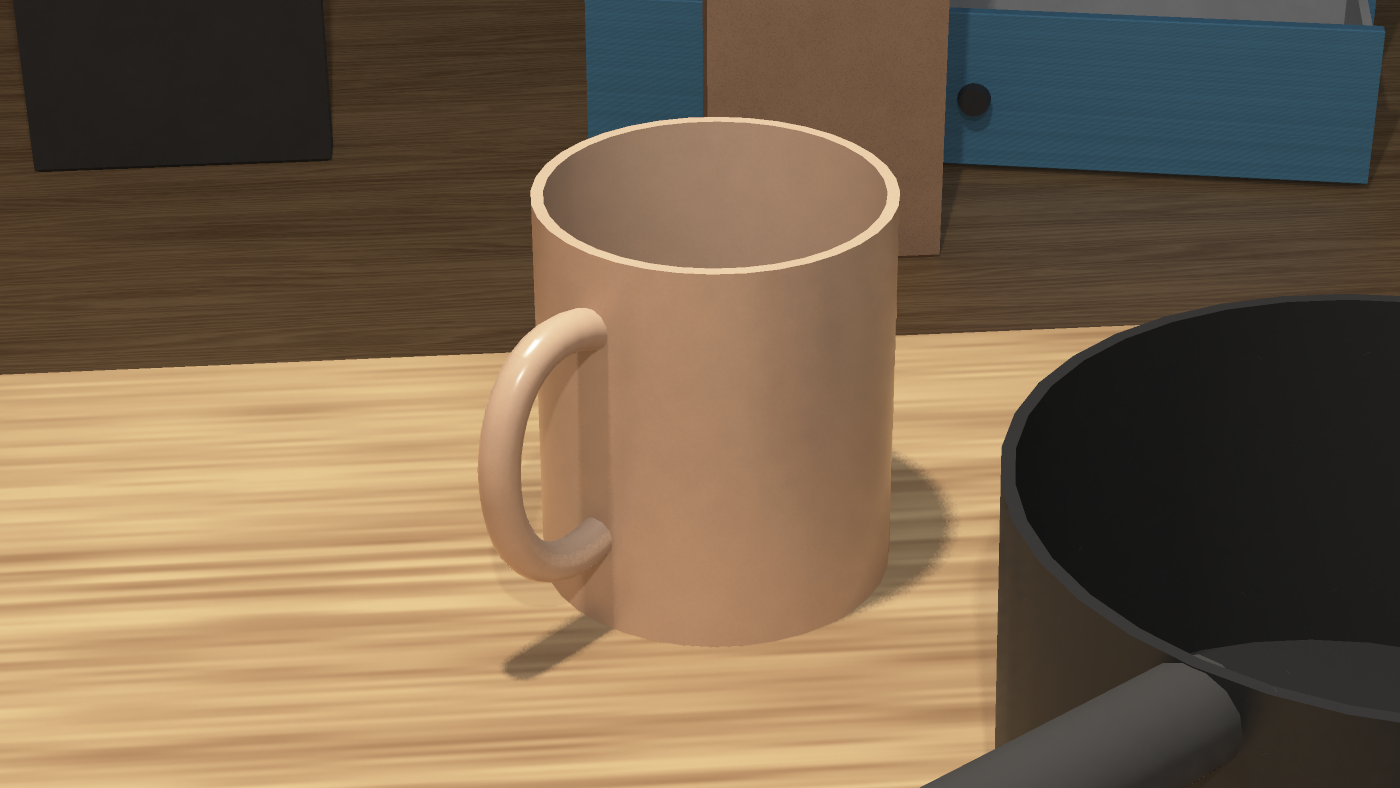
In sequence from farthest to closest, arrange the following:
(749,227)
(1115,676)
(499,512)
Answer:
(749,227) > (499,512) > (1115,676)

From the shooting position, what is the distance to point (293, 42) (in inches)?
94.63

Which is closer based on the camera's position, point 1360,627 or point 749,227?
point 1360,627

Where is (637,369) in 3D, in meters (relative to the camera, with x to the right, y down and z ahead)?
(-0.015, -0.006, 0.673)

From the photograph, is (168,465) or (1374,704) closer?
(1374,704)

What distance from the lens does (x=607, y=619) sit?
2.340 ft

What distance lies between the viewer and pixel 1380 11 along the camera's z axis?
2.75m

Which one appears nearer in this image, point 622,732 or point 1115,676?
point 1115,676

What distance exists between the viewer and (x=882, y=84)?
221.7cm

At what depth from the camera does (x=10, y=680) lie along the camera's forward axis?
695 mm

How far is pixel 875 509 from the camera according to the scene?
715mm

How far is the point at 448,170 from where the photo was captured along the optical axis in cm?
244.4

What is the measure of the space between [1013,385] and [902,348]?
0.04 m

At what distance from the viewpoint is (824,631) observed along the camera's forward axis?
71.2 cm

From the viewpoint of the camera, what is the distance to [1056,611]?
56.0 cm

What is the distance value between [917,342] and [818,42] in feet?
4.51

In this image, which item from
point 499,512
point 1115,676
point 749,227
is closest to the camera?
point 1115,676

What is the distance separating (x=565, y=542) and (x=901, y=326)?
4.966 feet

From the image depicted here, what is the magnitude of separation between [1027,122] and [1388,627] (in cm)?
173.4

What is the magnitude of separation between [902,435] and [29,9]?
1718 mm

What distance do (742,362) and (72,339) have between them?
158.9 cm

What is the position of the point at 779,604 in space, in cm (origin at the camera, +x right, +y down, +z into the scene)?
(1.9, 5.1, 70.3)

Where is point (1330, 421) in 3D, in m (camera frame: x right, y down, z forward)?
(0.146, 0.006, 0.673)
